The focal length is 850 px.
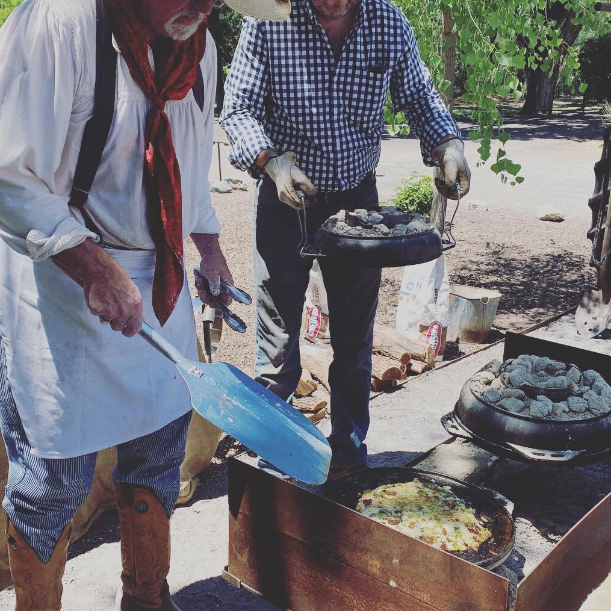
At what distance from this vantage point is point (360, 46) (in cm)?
330

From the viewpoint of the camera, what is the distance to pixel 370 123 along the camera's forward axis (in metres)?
3.37

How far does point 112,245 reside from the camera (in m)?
2.29

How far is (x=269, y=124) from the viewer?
3.38m

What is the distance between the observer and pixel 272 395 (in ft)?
7.51

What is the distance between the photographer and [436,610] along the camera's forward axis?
1877 millimetres

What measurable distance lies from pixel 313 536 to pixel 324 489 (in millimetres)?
488

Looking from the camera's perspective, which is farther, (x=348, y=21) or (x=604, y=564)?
(x=348, y=21)

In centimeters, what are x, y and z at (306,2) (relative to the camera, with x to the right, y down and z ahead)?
(0, -114, 324)

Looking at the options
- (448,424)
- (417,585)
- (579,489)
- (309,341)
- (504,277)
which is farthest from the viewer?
(504,277)

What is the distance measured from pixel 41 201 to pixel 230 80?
4.81 feet

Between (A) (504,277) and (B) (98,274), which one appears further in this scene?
(A) (504,277)

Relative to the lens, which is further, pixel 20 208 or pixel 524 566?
pixel 524 566

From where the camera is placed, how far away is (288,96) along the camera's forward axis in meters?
3.26

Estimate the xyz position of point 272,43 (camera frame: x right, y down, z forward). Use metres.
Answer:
(-0.12, -0.98, 3.23)

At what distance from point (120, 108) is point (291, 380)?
168cm

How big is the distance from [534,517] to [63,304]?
197cm

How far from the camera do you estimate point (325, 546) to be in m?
2.07

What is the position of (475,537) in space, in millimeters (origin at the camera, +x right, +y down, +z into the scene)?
(460, 629, 2302)

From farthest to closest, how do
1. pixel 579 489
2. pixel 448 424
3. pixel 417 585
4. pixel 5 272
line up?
1. pixel 579 489
2. pixel 448 424
3. pixel 5 272
4. pixel 417 585

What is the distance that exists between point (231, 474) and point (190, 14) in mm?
1172

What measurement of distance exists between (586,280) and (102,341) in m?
5.95

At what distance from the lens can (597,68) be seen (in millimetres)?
25242
